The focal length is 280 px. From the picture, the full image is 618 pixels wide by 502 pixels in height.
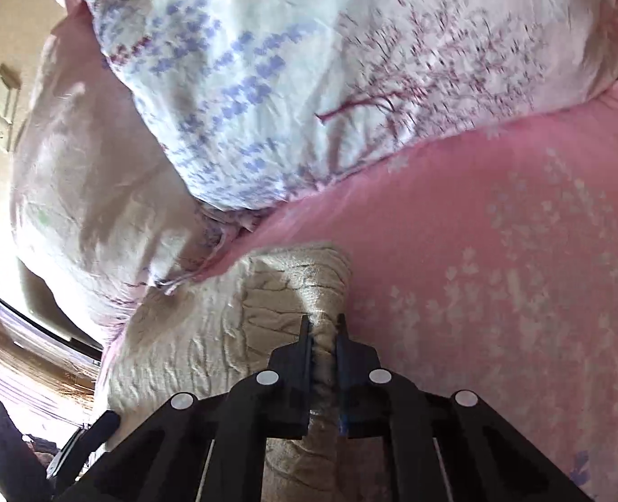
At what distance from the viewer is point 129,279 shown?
0.287 metres

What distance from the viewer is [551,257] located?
0.307ft

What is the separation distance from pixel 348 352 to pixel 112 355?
23.32 inches

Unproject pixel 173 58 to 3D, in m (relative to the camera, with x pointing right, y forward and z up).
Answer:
(-0.091, 0.134, 0.125)

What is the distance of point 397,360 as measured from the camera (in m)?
0.123

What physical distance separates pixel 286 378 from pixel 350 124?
139mm

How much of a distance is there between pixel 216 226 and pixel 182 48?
0.174 meters

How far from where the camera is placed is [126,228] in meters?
0.244

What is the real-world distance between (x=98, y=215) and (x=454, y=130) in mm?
325

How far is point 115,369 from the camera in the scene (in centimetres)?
20.4

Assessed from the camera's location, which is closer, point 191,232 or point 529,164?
point 529,164

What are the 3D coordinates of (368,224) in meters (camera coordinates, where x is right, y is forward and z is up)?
(0.039, 0.179, 0.018)

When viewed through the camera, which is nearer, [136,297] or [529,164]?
[529,164]

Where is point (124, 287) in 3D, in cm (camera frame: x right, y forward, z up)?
(-23.5, 29.5, -4.5)

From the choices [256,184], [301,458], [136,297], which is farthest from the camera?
[136,297]

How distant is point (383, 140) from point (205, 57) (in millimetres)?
126

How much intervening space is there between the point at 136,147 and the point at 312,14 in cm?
19.6

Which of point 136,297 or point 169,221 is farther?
point 136,297

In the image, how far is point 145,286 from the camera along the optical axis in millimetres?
312

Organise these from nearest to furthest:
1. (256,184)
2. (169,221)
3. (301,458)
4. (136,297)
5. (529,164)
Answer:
(301,458)
(529,164)
(256,184)
(169,221)
(136,297)

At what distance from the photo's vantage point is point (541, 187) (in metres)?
0.109

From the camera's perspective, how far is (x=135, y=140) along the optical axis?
0.680 ft

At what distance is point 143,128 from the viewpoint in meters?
0.204
